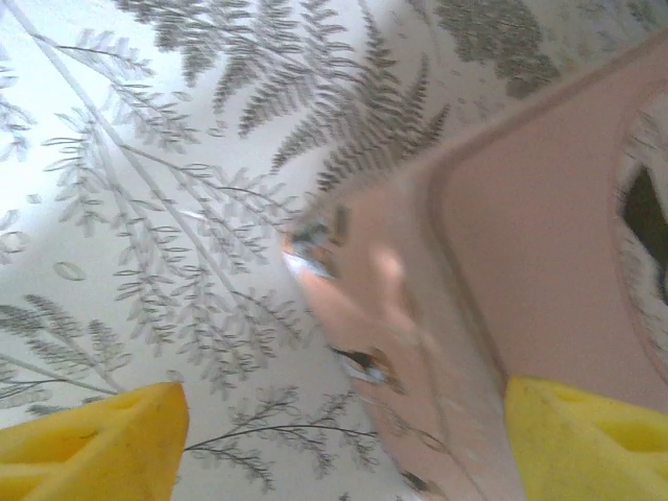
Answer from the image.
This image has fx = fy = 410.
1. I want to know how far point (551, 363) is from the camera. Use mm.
108
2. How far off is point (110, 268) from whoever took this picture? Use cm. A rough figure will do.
13
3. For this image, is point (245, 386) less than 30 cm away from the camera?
yes
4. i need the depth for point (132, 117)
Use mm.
138
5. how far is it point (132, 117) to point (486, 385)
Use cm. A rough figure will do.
14
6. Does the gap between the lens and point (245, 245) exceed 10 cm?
yes
